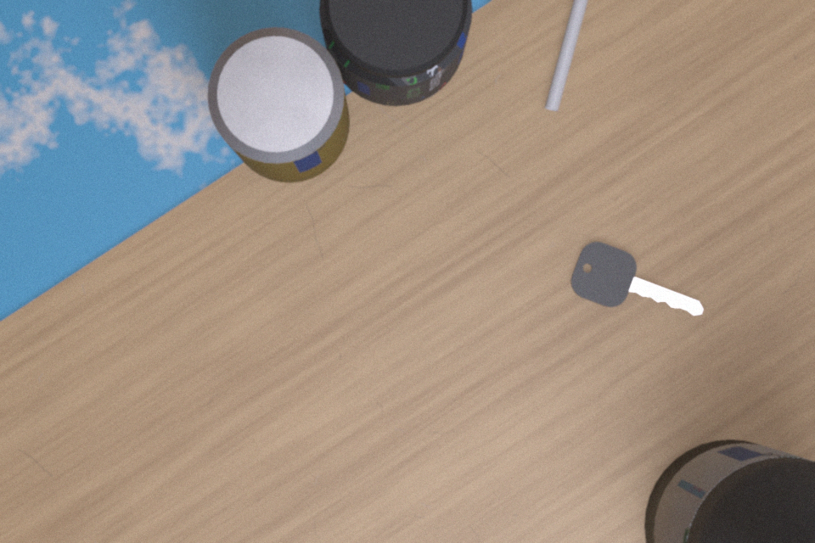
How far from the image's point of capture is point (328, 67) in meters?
0.94

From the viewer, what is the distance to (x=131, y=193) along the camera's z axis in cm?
107.6

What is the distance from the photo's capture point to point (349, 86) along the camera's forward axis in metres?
1.05

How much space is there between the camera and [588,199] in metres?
1.07

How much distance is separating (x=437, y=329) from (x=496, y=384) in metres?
0.04

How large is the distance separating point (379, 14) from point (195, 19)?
0.14m

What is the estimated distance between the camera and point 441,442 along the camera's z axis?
1072mm

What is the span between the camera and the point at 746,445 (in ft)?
3.32

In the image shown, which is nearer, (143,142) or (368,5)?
(368,5)

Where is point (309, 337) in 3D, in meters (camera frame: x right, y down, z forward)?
(-0.043, 0.029, 1.073)

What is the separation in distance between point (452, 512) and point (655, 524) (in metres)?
0.10

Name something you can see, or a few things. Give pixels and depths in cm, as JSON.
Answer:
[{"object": "key", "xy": [619, 279], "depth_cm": 107.1}]

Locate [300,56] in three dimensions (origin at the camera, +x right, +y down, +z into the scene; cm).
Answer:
(-4.2, -8.3, 94.2)

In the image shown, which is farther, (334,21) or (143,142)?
(143,142)

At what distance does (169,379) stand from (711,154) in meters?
0.26

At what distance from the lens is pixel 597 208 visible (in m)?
1.07

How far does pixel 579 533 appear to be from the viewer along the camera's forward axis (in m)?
1.07
